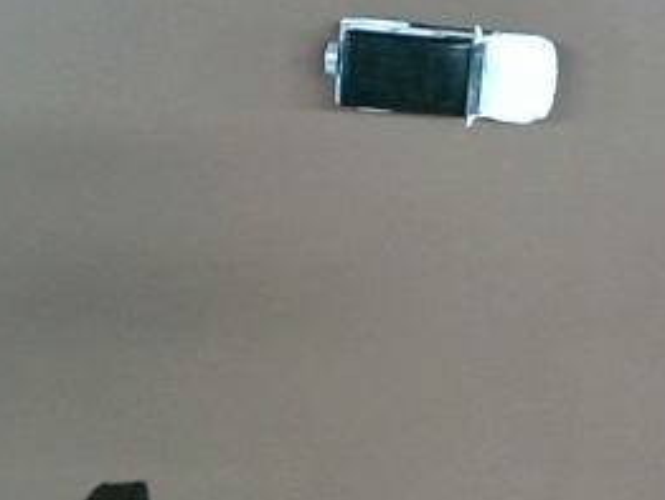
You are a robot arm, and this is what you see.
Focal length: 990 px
distance from camera to the white jeep toy @ 442,74, in cm? No need to be exact. Tell me briefly.
=> Seen from the camera, the white jeep toy @ 442,74 lies at a depth of 53 cm.
distance from camera to pixel 384,82, in cm? No need to be exact. Tell me briefly.
=> Seen from the camera, pixel 384,82 lies at a depth of 54 cm.
distance from camera to pixel 399,168, in cm? No need to be exact. Tell me briefly.
=> Seen from the camera, pixel 399,168 lies at a depth of 60 cm.
